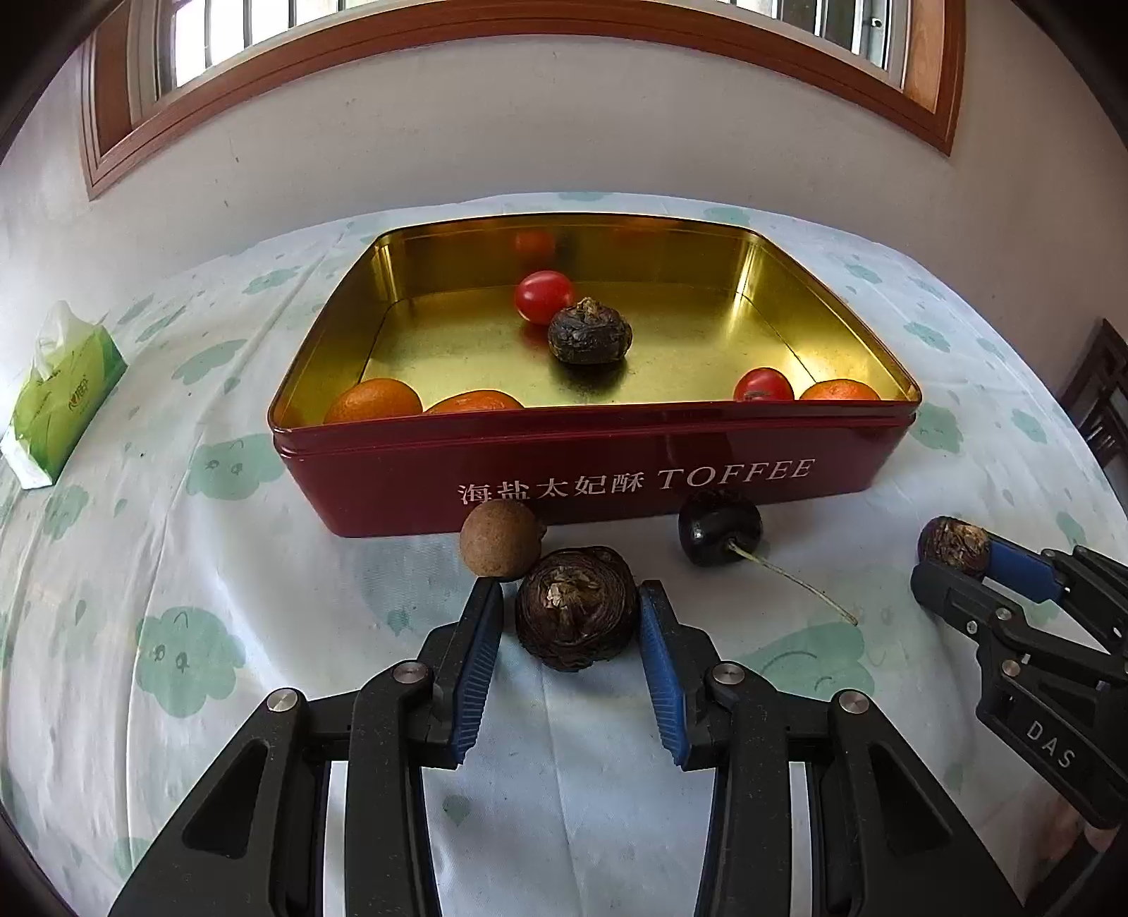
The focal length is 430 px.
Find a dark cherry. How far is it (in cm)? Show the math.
Location: (714, 517)
Endpoints: (720, 489), (720, 563)
Apparent span = 563 - 489 = 74 px
True span ~ 2.4 cm
Distance from the camera = focal length * true span / apparent span = 430 * 2.4 / 74 = 13.9 cm
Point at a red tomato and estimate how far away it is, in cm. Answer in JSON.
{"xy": [542, 294], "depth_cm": 20.9}
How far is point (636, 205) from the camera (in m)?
0.387
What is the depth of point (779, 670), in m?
0.114
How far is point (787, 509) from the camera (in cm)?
15.4
